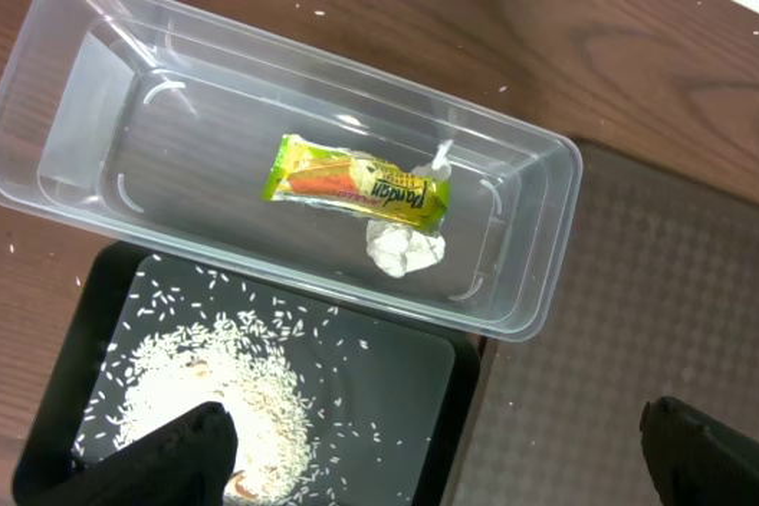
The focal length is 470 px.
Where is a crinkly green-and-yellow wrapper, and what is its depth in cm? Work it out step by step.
Position in the image: (324, 177)
Edge pixels: (273, 165), (446, 208)
Size in pixels = √((446 − 273)² + (208 − 165)²) = 178 px
Actual size ≈ 13.2 cm
Depth = focal length × actual size / size in pixels = 470 × 13.2 / 178 = 34.9 cm
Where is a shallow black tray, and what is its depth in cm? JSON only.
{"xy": [423, 354], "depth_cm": 37.6}
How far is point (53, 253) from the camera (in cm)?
33.2
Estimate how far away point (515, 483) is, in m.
0.382
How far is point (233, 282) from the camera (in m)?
0.352
